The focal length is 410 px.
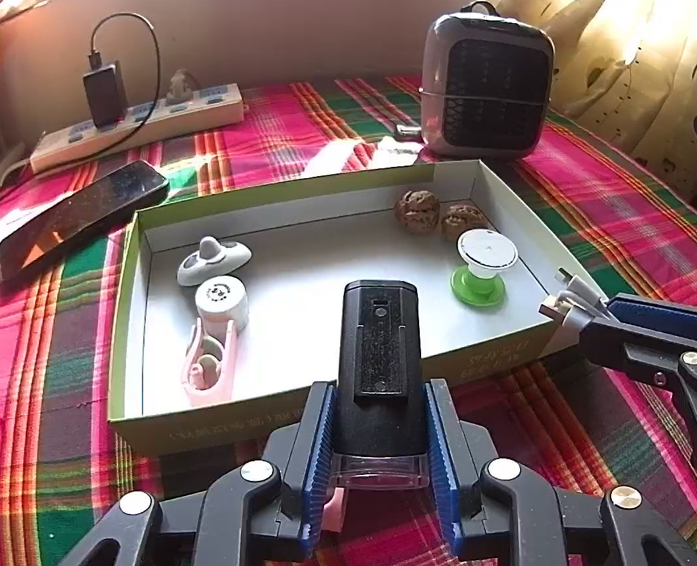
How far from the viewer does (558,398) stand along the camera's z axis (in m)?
0.180

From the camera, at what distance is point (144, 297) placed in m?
0.216

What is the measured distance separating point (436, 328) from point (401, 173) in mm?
112

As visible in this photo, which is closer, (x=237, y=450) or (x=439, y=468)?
(x=439, y=468)

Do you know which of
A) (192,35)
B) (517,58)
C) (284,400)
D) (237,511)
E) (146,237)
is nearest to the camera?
(237,511)

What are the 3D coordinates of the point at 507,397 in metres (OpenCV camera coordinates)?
(0.077, 0.056, 0.182)

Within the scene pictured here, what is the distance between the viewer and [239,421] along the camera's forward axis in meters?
0.149

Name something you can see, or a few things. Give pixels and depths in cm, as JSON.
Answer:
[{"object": "black box", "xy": [377, 362], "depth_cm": 11.2}, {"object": "tray", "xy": [130, 369], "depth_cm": 16.8}]

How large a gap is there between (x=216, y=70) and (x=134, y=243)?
38.6 centimetres

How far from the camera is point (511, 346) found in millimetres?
173

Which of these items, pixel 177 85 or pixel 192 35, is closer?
pixel 177 85

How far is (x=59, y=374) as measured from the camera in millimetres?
183

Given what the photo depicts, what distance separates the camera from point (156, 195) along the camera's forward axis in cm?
29.1

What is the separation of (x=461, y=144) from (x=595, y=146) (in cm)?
22.2

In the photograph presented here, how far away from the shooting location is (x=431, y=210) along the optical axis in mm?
251

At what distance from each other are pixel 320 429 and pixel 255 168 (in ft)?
0.893

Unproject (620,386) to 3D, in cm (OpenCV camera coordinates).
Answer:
(14.9, 5.7, 18.3)

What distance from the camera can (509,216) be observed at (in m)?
0.252
